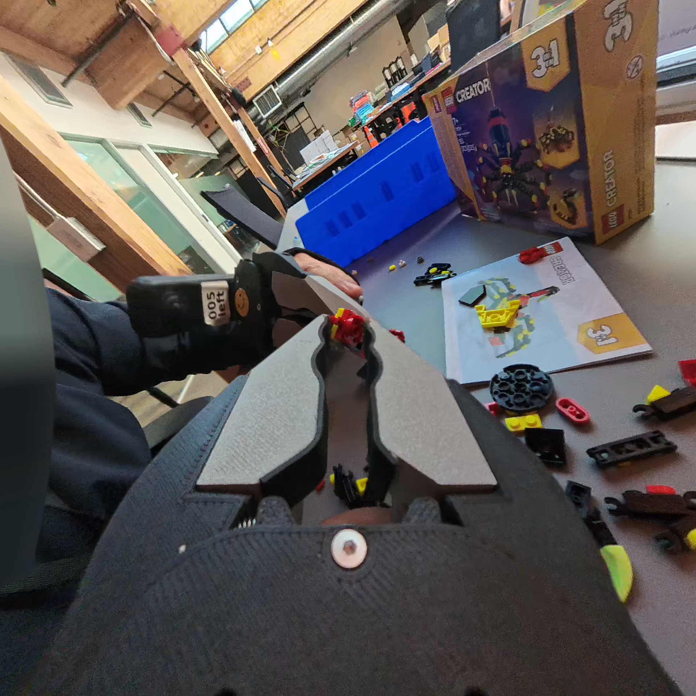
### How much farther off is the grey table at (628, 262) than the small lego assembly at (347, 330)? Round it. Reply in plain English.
It's 2 inches deeper.

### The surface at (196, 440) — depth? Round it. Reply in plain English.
Depth: 3 inches.

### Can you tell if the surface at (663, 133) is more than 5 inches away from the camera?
yes

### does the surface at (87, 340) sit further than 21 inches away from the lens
no

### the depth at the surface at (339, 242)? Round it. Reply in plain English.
Estimated at 18 inches.

